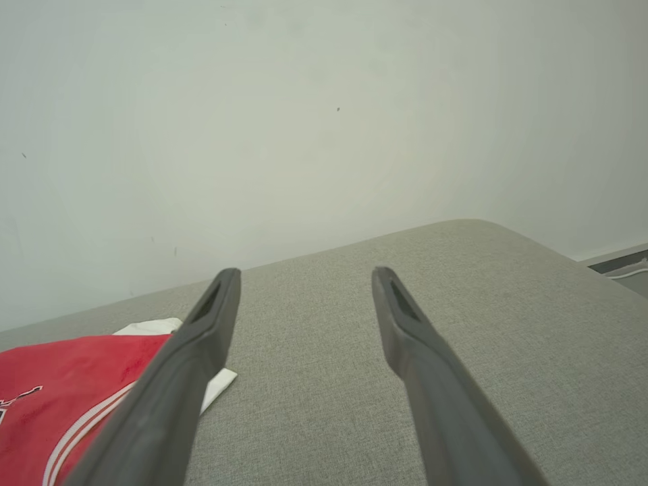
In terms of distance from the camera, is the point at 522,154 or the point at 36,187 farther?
the point at 522,154

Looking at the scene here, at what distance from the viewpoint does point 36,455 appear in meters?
0.22

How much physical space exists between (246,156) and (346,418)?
48.9 cm

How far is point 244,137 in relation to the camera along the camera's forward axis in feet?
1.95

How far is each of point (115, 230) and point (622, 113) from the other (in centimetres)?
108.6

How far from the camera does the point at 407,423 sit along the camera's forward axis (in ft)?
0.80

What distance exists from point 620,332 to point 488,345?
0.12m

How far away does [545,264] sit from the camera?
40.4 centimetres

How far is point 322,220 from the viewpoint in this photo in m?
0.68

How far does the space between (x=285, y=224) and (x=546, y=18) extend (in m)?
0.63

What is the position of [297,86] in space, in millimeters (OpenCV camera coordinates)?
(-47, -275, 579)

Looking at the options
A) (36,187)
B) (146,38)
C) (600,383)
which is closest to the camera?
(600,383)

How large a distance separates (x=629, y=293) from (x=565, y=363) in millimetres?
150

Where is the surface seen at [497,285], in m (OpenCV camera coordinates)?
(0.191, 0.047, 0.368)

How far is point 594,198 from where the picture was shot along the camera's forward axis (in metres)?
0.78

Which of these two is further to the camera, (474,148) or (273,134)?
(474,148)

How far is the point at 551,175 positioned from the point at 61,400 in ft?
2.98

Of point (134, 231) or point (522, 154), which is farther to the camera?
point (522, 154)

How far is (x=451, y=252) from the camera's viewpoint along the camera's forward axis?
45.2 centimetres

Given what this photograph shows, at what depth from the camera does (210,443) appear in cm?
24.6

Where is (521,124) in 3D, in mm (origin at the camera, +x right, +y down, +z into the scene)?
(402, -242, 676)

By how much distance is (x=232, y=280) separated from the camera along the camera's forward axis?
10.2 centimetres

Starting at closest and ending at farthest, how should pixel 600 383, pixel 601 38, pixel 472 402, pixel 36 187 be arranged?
pixel 472 402 → pixel 600 383 → pixel 36 187 → pixel 601 38
